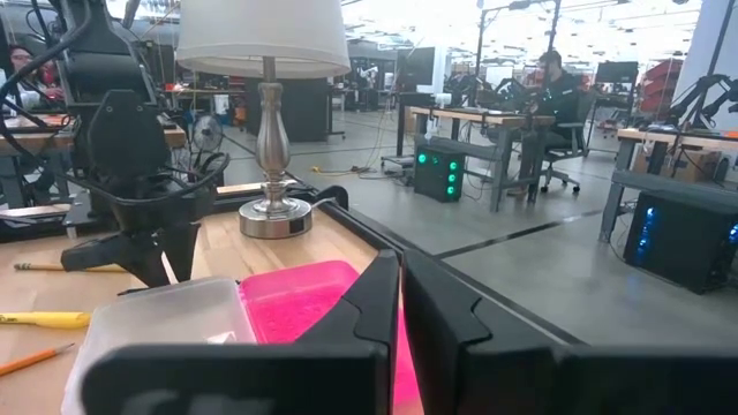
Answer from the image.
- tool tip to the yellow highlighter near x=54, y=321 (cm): 44.3
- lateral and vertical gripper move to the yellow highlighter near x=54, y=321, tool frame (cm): left: 33.5, then down: 18.9
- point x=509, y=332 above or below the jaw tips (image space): below
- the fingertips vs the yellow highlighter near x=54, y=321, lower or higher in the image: higher
